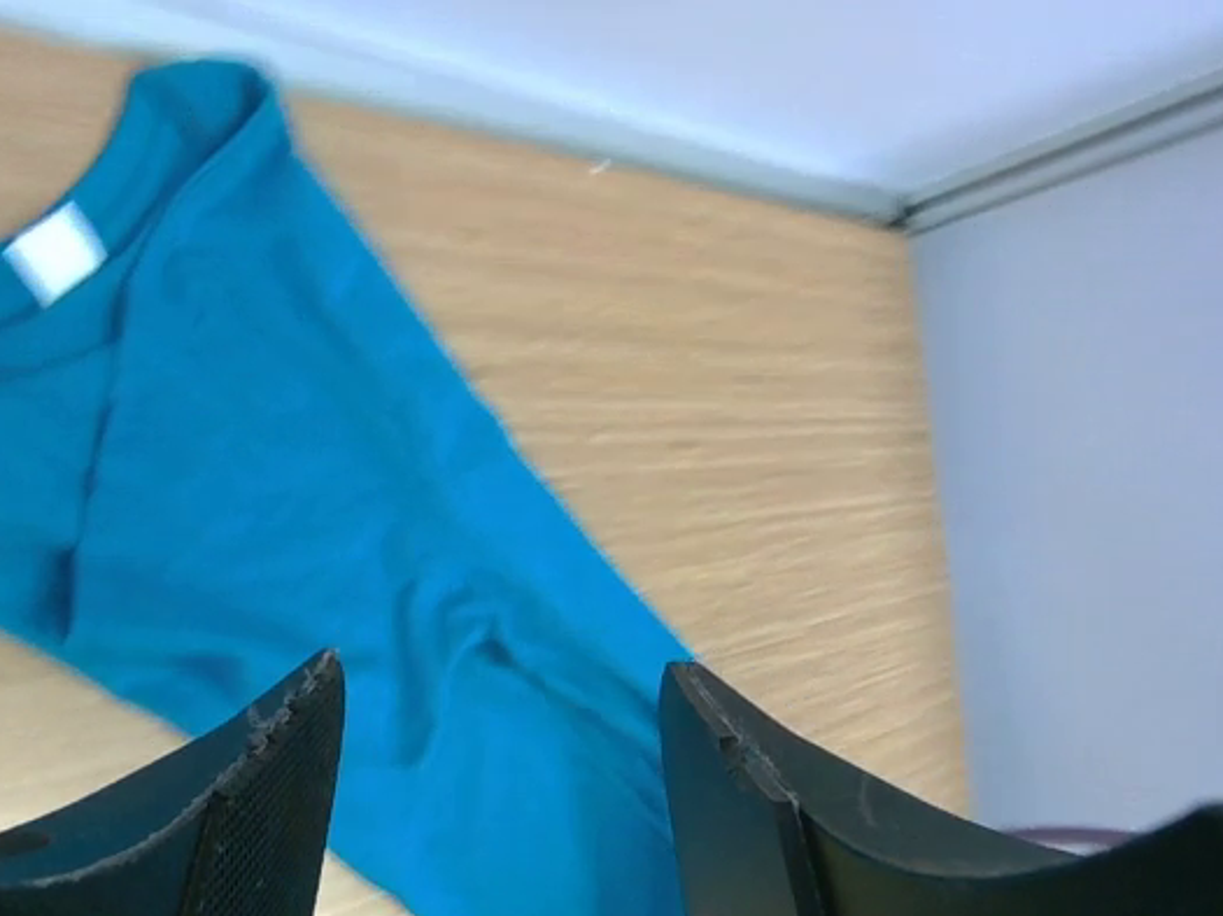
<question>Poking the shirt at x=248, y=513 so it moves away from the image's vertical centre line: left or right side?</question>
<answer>right</answer>
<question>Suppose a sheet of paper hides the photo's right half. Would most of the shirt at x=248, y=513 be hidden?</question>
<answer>no</answer>
